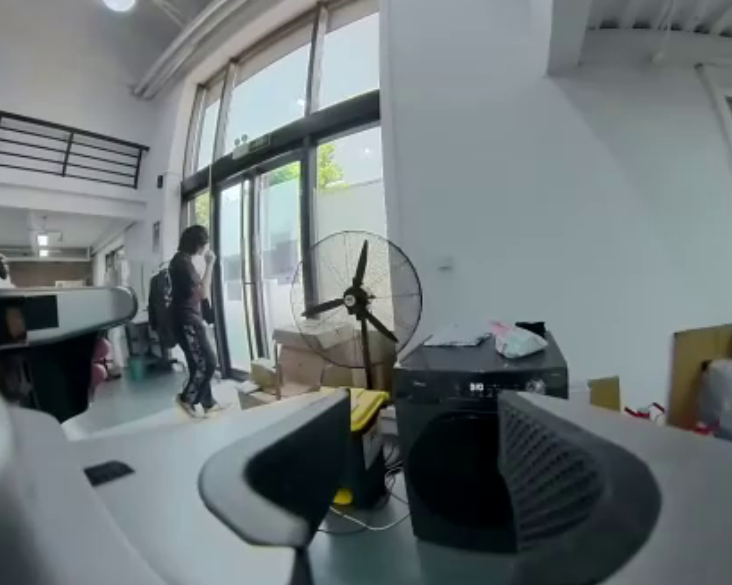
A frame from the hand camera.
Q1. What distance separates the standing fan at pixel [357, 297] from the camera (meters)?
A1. The depth is 1.73 m.

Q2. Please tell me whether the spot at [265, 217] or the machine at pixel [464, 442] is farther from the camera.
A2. The spot at [265, 217] is the more distant one.

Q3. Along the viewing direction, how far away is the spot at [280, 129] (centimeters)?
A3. I'd estimate 290 cm.

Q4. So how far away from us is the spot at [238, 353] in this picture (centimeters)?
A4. Depth: 368 cm.

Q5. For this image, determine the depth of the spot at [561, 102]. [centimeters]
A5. The camera is 123 cm from the spot at [561, 102].

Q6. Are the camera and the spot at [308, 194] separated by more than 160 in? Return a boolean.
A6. False

